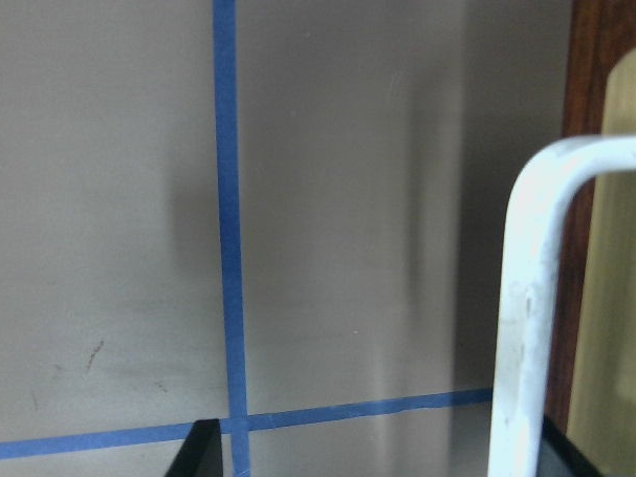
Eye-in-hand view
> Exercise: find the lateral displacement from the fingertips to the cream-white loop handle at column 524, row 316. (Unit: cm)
Best guess: 4.0 cm to the right.
